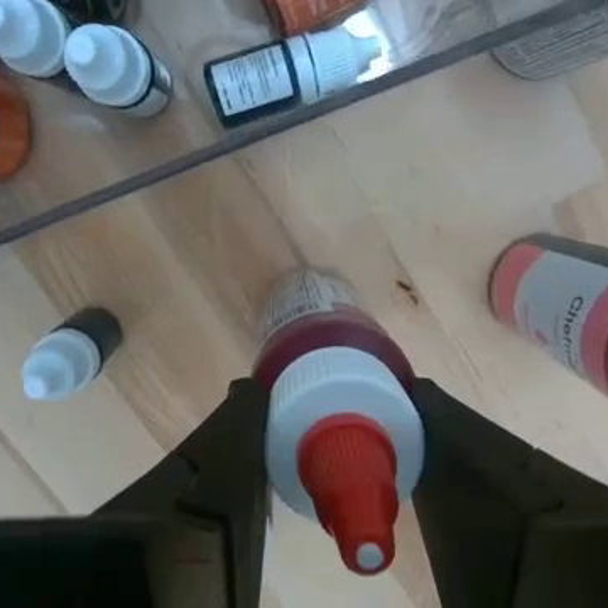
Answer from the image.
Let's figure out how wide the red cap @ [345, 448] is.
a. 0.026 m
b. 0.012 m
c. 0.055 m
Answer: b.
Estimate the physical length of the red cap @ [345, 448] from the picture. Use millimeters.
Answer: 22 mm
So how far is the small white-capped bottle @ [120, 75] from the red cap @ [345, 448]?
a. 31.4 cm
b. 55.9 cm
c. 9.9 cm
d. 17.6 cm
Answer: c.
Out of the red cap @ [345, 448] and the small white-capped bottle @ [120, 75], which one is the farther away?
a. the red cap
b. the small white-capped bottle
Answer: b.
